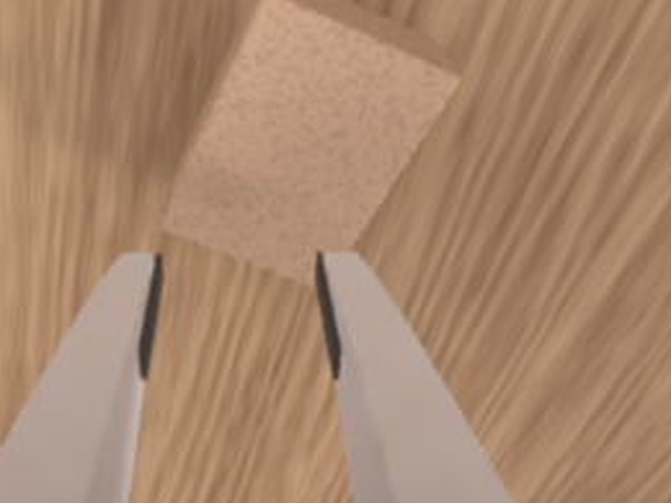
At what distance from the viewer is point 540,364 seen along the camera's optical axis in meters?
0.223

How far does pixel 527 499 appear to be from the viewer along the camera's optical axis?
0.871 ft

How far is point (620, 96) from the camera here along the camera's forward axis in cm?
16.8

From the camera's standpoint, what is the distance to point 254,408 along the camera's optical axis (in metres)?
0.229

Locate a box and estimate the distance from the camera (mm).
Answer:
[305, 127], 136 mm

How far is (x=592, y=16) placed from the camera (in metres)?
0.154

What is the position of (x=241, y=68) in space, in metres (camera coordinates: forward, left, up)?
(0.126, 0.020, 0.038)

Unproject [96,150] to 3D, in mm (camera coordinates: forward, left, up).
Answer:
(164, 66, 27)

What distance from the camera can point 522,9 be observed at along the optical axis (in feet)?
0.498

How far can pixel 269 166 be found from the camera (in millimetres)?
141

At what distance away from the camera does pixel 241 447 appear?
0.792 ft
